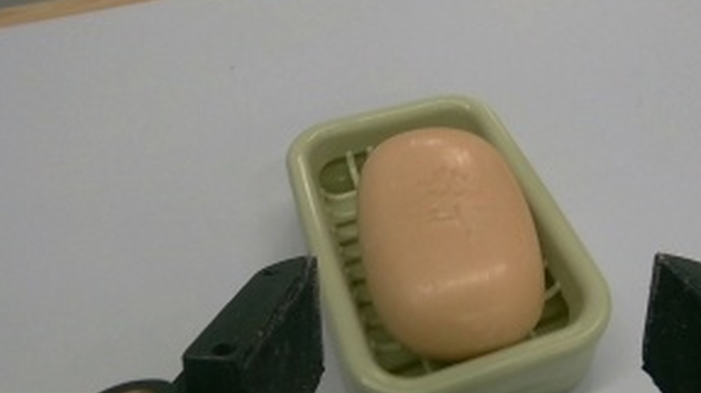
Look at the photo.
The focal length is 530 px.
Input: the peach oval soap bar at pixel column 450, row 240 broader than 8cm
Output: Nope
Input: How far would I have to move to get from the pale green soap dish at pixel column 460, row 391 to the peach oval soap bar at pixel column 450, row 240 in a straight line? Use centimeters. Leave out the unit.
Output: 4.4
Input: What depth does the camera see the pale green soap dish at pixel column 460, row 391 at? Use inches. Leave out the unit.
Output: 5.8
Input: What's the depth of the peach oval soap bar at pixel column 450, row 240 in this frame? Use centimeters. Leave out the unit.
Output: 16.0
